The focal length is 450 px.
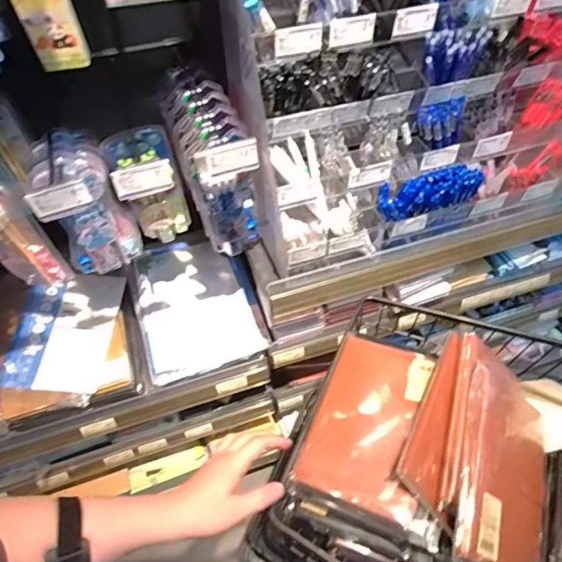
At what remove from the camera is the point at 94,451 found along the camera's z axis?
3.524 feet

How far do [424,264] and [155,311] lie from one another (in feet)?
1.857

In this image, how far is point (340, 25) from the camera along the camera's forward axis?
62.3cm

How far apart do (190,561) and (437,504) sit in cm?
108.5

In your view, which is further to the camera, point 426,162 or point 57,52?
point 426,162

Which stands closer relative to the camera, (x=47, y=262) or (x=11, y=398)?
(x=47, y=262)

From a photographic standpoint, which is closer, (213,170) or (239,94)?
(213,170)

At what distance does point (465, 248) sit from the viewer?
0.894 metres

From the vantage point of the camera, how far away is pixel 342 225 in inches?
28.88

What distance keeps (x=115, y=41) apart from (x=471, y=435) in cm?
83.1

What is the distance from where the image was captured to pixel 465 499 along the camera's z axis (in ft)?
1.596

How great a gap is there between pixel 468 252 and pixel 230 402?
0.655 meters

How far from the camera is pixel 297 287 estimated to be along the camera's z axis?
80.0 centimetres

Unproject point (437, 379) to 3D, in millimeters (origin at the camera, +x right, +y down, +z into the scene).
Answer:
(198, 125, 569)

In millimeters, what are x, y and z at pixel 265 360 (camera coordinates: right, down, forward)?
(-33, 173, 974)

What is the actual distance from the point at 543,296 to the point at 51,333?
50.67 inches

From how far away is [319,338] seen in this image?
38.12 inches

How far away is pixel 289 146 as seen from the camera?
27.06 inches

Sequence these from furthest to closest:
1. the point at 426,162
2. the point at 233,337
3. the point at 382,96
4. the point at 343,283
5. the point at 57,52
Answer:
the point at 233,337 → the point at 343,283 → the point at 426,162 → the point at 382,96 → the point at 57,52

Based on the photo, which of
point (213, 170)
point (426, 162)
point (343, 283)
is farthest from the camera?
point (343, 283)

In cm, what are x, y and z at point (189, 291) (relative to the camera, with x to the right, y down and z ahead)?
(-20.4, 2.2, 99.9)

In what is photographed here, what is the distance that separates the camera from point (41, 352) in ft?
2.951

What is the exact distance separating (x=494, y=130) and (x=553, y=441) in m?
0.502
